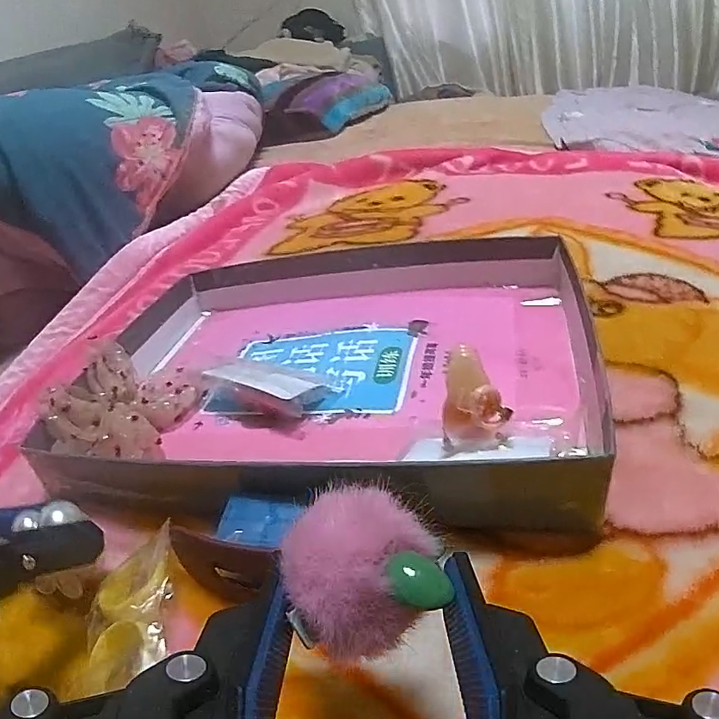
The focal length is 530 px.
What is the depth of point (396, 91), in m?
2.250
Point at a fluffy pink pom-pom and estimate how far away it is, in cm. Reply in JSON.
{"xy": [333, 554], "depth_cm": 11.4}
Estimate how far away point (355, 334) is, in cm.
34.0
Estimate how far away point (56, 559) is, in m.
0.175
